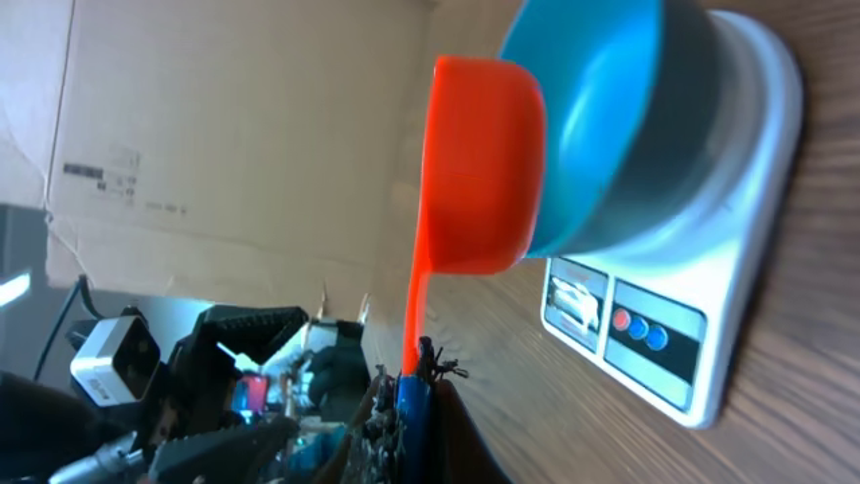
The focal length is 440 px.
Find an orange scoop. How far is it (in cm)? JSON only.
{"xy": [481, 168], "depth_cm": 9.9}
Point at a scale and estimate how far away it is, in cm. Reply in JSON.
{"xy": [647, 297], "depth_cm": 25.2}
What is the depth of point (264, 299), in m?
1.074
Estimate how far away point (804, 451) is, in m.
0.187
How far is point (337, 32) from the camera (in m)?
0.894
